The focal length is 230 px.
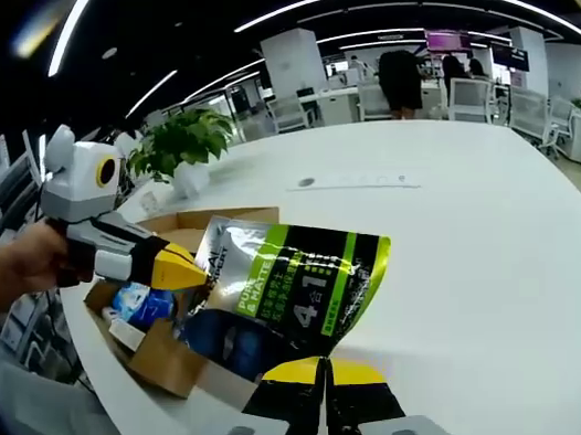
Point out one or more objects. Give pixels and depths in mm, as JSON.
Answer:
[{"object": "cardboard shoe box", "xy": [168, 351], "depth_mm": 189}, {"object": "white counter", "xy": [489, 252], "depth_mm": 219}, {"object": "potted plant", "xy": [183, 141], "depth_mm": 656}]

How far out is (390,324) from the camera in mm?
202

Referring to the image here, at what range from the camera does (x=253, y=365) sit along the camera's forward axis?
13.8 centimetres

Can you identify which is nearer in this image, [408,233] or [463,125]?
[408,233]

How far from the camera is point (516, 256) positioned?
0.193 meters

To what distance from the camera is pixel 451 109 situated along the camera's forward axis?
1.775 metres

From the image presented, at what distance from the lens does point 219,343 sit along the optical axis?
149mm

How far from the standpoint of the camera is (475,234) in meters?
0.252

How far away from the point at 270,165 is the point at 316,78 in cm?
509.5

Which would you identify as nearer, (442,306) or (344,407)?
(344,407)

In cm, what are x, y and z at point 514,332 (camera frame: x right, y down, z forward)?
(21.8, 10.7, 12.7)

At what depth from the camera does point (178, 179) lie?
0.724 meters

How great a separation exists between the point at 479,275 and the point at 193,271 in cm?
30.1

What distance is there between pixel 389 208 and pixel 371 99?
114.63 inches

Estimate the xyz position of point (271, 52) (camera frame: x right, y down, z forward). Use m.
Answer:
(-0.599, -3.944, 4.532)

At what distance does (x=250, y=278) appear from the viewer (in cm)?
16.9

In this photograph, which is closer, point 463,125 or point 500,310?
point 500,310

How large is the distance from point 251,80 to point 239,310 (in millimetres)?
6259
